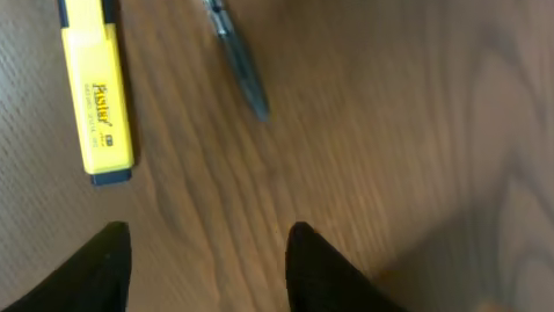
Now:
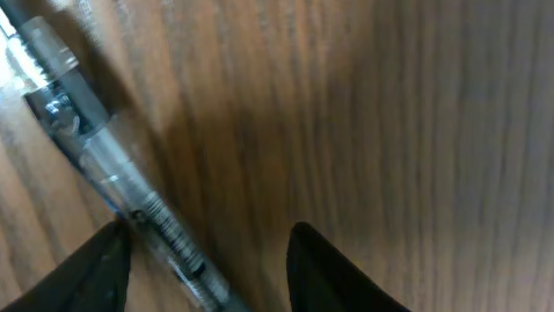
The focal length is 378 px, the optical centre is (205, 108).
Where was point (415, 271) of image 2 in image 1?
[311, 21]
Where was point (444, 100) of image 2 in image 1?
out of view
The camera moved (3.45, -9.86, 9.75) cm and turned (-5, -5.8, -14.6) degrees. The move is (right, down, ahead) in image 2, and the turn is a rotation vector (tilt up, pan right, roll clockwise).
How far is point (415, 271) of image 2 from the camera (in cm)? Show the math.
Match in image 1: (311, 21)
Lens distortion: small
Without the rotation = (311, 21) rotated by (5, 5.8, 14.6) degrees = (380, 18)
Disparity in y = 18 - 271 = -253 px
Pixels from centre = 18 - 108 = -90 px
Depth = (focal length * move down - pixels from centre * move ahead) / disparity = (378 * (-9.86) - (-90) * 9.75) / (-253) = (-3727.08 - (-877.5)) / (-253) = -2849.58 / (-253) = 11.3 cm
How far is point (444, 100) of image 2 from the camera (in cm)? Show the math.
Match in image 1: out of view, so can't triangulate
Estimated depth ≈ 9.1 cm
